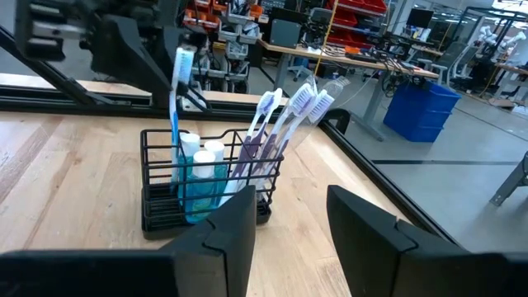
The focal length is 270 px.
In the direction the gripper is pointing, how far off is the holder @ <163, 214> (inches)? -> 6.7 in
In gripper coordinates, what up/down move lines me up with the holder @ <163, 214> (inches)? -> down 5.0 in
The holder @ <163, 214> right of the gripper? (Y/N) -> N
